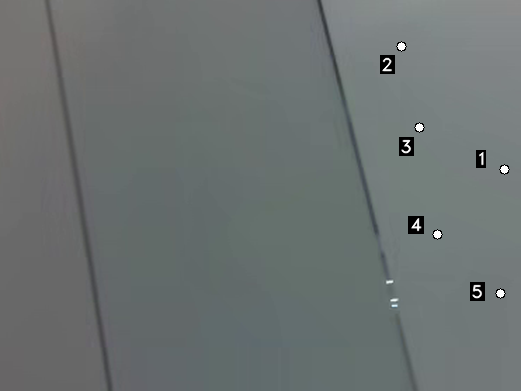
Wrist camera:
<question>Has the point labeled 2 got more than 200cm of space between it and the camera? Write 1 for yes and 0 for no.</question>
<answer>0</answer>
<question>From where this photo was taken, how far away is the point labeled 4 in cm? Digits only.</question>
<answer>76.4</answer>
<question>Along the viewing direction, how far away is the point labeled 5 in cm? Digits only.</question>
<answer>74.6</answer>
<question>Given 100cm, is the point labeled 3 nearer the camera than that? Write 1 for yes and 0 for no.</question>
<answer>1</answer>
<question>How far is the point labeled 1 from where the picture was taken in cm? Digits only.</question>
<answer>76.0</answer>
